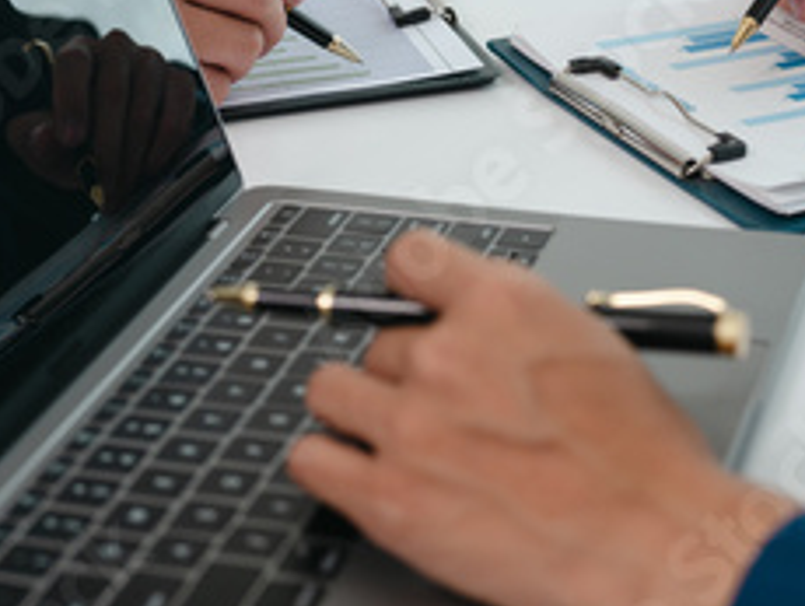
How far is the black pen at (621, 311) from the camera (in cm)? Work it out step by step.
Edges: (209, 294), (748, 325)
True size parallel to the image plane ≈ 19.8 cm
Apparent size = √((748 − 209)² + (325 − 294)²) = 540 px
Focal length ≈ 1910 px
Depth = focal length × true size / apparent size = 1910 × 19.8 / 540 = 70.0 cm
